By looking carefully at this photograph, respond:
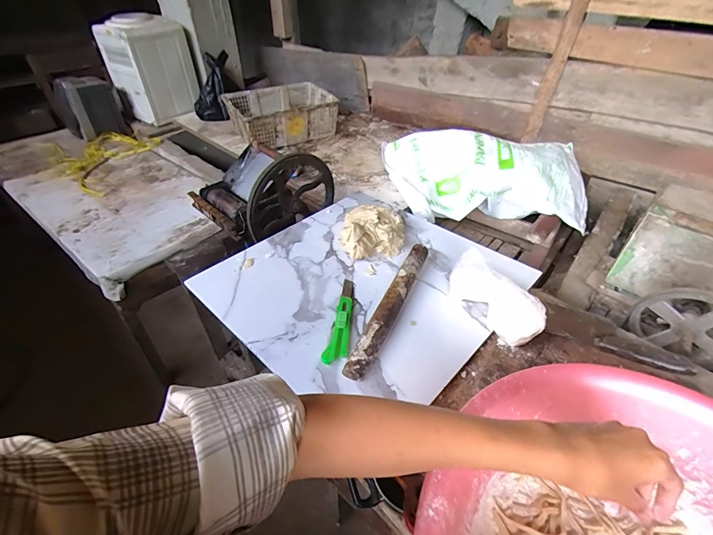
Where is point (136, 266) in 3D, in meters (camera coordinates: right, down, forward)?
(-0.682, -0.003, 1.116)

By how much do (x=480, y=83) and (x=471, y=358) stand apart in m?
1.478

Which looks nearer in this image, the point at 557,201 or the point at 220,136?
the point at 557,201

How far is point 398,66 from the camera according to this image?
1814 mm

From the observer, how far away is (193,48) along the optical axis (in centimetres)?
193.8

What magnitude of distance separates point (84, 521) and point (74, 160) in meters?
1.900

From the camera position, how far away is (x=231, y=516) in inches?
8.16

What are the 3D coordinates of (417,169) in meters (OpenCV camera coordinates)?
(0.223, -0.361, 1.321)

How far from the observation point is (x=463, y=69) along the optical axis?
1644 millimetres

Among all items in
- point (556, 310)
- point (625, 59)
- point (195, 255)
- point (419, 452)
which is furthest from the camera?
point (625, 59)

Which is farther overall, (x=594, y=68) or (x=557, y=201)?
(x=594, y=68)

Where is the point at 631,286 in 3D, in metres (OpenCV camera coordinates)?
(0.682, 0.046, 0.892)

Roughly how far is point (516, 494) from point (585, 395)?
0.140 metres

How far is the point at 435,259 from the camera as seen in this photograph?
2.456ft

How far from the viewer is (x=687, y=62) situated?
3.850 ft

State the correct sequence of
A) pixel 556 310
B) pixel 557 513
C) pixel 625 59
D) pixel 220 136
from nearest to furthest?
pixel 557 513 → pixel 556 310 → pixel 625 59 → pixel 220 136

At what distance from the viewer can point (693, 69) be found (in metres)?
1.173

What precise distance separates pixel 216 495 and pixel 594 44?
1.734 meters

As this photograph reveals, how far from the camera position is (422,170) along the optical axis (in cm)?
131.4

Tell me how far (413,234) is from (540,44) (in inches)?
46.92

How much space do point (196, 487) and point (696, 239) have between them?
99.2cm

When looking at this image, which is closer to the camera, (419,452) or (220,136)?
(419,452)

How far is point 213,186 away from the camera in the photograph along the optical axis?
97.6 centimetres
